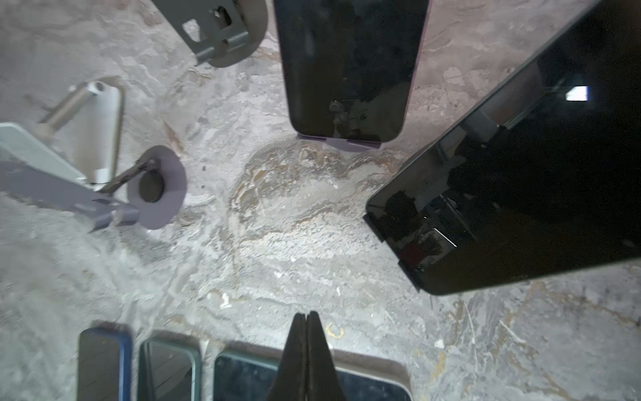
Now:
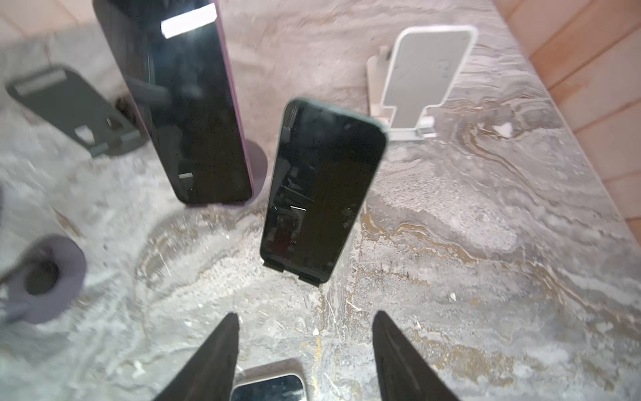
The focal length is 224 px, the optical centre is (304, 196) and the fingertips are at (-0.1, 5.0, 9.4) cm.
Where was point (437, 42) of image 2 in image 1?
out of view
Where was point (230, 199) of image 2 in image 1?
[357, 137]
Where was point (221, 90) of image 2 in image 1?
out of view
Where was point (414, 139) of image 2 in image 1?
out of view
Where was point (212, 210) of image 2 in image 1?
[320, 149]
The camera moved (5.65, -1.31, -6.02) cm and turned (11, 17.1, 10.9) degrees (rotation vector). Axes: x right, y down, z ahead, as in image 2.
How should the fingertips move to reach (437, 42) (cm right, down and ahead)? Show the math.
In image 1: out of view, so can't triangulate
Depth by eye ≈ 18.7 cm
Right of the camera ≈ 11.2 cm
Down from the camera ≈ -12.1 cm
Offset = (right, down, depth) − fingertips = (11.2, -12.1, 18.7) − (-0.1, 5.0, 9.4) = (11.3, -17.1, 9.3) cm
Would closing now pinch that exact spot? no
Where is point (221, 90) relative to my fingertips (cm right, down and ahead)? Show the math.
In image 1: out of view, so can't triangulate
Depth by eye ≈ 15.6 cm
Right of the camera ≈ -5.8 cm
Down from the camera ≈ -6.9 cm
Offset = (right, down, depth) − fingertips = (-5.8, -6.9, 15.6) − (-0.1, 5.0, 9.4) = (-5.7, -11.9, 6.2) cm
Would closing now pinch that exact spot? no
